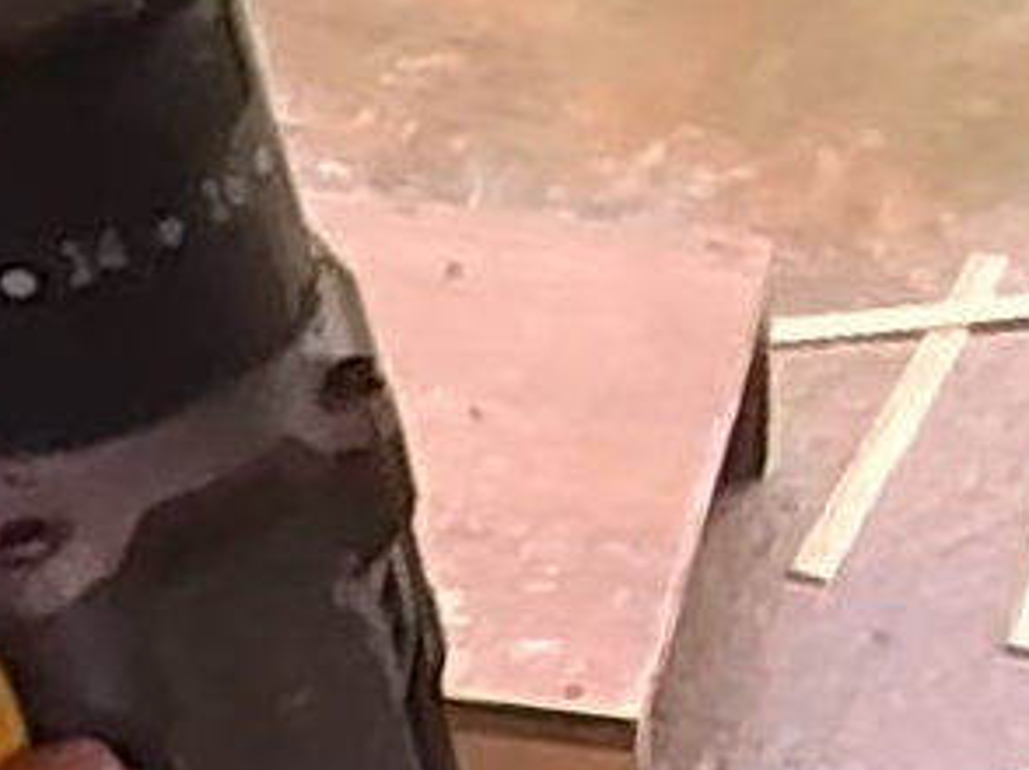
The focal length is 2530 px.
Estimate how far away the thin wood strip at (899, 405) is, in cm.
138.4
